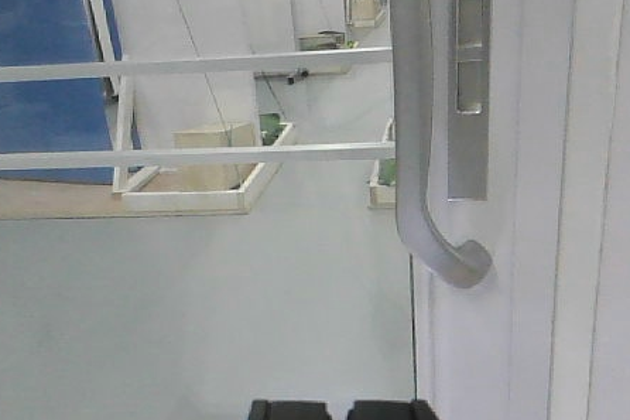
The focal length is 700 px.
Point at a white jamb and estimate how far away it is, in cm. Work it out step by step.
Pixel: (568, 231)
Opposite edges: (556, 250), (600, 252)
Apparent size = √((600 − 556)² + (252 − 250)²) = 44 px
Real size ≈ 3.2 cm
Depth = focal length × real size ÷ apparent size = 700 × 3.2 ÷ 44 = 50.9 cm
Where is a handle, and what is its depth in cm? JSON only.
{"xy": [414, 133], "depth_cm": 43.7}
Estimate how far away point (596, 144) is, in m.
0.48
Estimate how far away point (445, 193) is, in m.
0.50
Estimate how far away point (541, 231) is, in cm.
50.6
